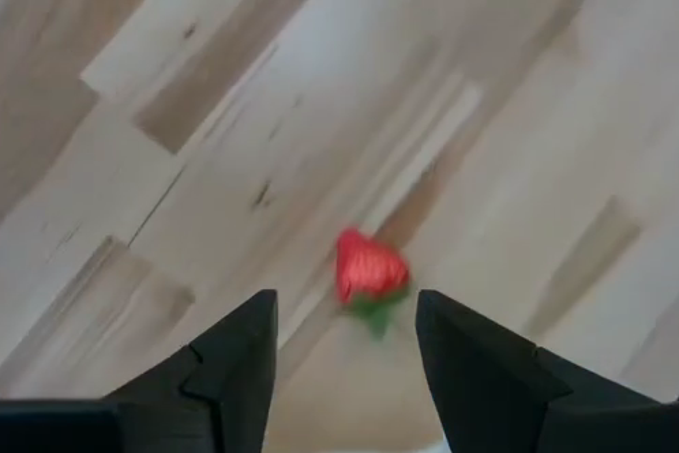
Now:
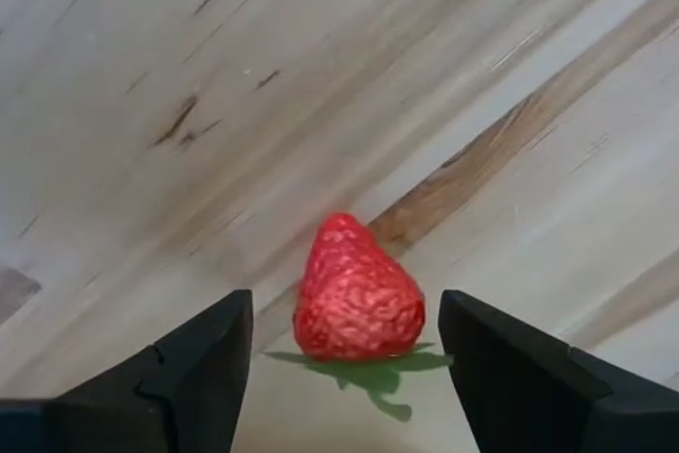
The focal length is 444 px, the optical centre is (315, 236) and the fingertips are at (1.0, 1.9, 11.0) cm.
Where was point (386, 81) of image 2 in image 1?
[365, 153]
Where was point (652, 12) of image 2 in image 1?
[489, 101]
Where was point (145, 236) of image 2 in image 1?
[249, 258]
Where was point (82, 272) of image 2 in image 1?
[217, 286]
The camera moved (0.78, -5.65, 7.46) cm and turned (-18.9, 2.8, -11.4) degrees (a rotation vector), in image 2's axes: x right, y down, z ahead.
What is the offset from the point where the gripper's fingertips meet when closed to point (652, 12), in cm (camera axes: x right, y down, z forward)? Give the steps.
In image 1: (489, 101)
Lens distortion: small
With the camera's turn undone = (489, 101) rotated by (18.9, -2.8, 11.4) degrees = (532, -34)
Shift in x = 532 - 652 = -120 px
Pixels from centre = 532 - 315 = 217 px
Depth = (focal length * move right - pixels from centre * move ahead) / shift = (444 * 0.78 - 217 * 7.46) / (-120) = (346.32 - 1618.82) / (-120) = -1272.5 / (-120) = 10.6 cm
Right of the camera ~ 8.2 cm
Down from the camera ~ -5.4 cm
From the fingertips = (right, down, depth) - fingertips = (8.2, -5.4, 10.6) - (1.0, 1.9, 11.0) = (7.2, -7.3, -0.4) cm
Is that point where the fingertips would close? no
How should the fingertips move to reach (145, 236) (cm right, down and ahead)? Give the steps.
In image 1: (249, 258)
Lens distortion: small
With the camera's turn undone = (249, 258) rotated by (18.9, -2.8, 11.4) degrees = (235, 92)
Shift in y = 92 - 236 = -144 px
Pixels from centre = 92 - 236 = -144 px
Depth = (focal length * move down - pixels from centre * move ahead) / shift = (444 * (-5.65) - (-144) * 7.46) / (-144) = (-2508.6 - (-1074.24)) / (-144) = -1434.36 / (-144) = 10.0 cm
Right of the camera = (x - centre x) * depth / focal length = (145 - 315) * 10.0 / 444 = -3.8 cm
Down from the camera = (y - centre y) * depth / focal length = (236 - 236) * 10.0 / 444 = 0.0 cm
From the fingertips = (right, down, depth) - fingertips = (-3.8, 0.0, 10.0) - (1.0, 1.9, 11.0) = (-4.8, -1.9, -1.0) cm
Is that point where the fingertips would close? no
